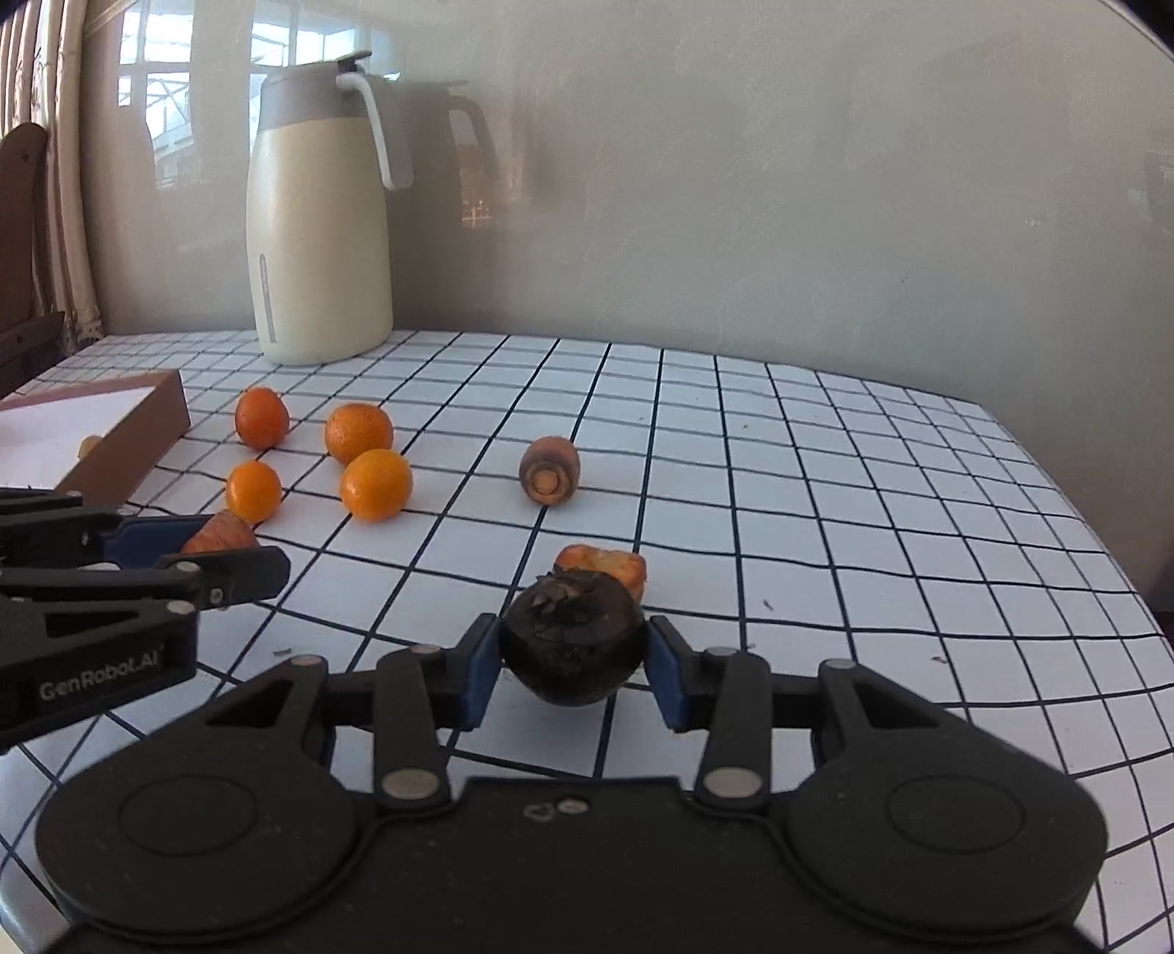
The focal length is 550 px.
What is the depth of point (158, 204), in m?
0.508
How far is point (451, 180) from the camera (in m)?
0.461
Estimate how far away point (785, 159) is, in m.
0.395
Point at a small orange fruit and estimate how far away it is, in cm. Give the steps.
Position in the image: (376, 481)
Edge pixels: (376, 449), (376, 521)
Apparent size = 521 - 449 = 72 px
Real size ≈ 3.5 cm
Distance = focal length × real size / apparent size = 550 × 3.5 / 72 = 26.7 cm
